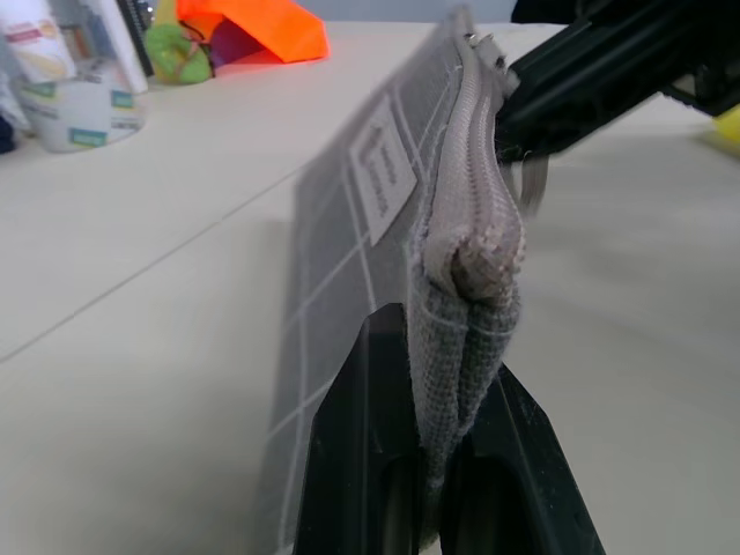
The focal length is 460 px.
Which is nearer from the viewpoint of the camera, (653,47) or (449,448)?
(449,448)

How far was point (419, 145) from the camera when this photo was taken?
0.139 metres

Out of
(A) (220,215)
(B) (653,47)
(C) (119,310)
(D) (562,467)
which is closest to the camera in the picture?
(D) (562,467)

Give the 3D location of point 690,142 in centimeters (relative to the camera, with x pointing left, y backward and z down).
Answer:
(-20.7, -29.2, -8.9)

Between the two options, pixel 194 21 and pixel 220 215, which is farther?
pixel 194 21

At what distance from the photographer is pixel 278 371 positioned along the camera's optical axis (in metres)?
0.177

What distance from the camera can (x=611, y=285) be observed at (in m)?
0.195

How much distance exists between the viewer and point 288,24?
0.617 metres

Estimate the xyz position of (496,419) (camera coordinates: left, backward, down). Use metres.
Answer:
(-0.017, -0.062, 0.019)

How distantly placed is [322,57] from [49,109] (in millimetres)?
325

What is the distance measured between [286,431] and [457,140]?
10.9 centimetres

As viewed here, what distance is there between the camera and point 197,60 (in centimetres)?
56.2

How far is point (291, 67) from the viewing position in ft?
1.898

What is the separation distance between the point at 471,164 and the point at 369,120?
0.118 m

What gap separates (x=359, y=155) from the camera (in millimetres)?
178

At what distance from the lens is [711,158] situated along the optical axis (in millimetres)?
272

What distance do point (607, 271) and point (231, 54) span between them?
0.596 meters

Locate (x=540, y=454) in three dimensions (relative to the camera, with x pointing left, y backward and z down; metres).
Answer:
(-0.022, -0.058, 0.022)

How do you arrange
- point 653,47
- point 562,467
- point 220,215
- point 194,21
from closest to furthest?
point 562,467 → point 653,47 → point 220,215 → point 194,21

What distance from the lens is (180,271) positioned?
0.834ft

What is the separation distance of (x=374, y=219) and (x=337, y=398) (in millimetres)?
94

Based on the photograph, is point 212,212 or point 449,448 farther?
point 212,212

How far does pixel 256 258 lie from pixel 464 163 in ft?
0.641
